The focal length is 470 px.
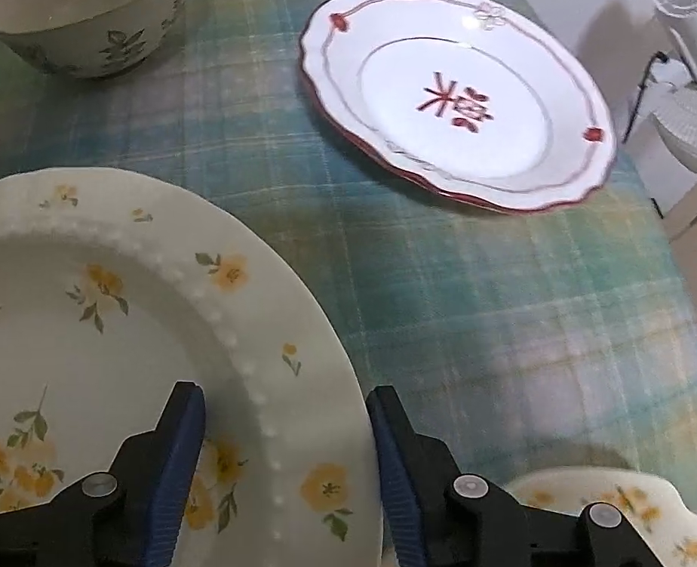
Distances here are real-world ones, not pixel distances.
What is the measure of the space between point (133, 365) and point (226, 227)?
5.0 cm

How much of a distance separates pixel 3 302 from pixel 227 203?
11.0 centimetres

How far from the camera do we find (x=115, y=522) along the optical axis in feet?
0.21

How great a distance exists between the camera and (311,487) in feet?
0.32

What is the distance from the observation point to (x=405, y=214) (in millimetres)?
216

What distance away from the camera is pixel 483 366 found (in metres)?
0.19

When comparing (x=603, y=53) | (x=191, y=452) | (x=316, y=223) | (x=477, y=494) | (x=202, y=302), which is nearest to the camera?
(x=477, y=494)

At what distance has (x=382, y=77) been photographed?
0.24m

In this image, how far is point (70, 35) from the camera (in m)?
0.16

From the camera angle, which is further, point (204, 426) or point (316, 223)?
point (316, 223)

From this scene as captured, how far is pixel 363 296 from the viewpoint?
196 millimetres

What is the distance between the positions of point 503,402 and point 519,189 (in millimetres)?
93

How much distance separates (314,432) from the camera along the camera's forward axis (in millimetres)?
104

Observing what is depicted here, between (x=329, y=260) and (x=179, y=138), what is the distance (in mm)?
102

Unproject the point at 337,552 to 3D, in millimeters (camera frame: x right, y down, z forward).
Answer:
(-1, 60, 92)

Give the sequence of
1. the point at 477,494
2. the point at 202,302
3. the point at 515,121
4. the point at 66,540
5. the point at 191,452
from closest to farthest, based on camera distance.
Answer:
the point at 66,540 < the point at 477,494 < the point at 191,452 < the point at 202,302 < the point at 515,121

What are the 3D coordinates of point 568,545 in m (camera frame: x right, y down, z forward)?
(0.042, 0.047, 0.068)

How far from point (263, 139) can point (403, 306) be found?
0.356 feet

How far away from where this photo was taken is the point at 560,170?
21.5 cm

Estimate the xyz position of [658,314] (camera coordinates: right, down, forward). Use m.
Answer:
(0.172, 0.017, 0.215)

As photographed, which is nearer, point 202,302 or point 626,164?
point 202,302

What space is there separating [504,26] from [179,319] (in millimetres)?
267

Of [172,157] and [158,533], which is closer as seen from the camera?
[158,533]
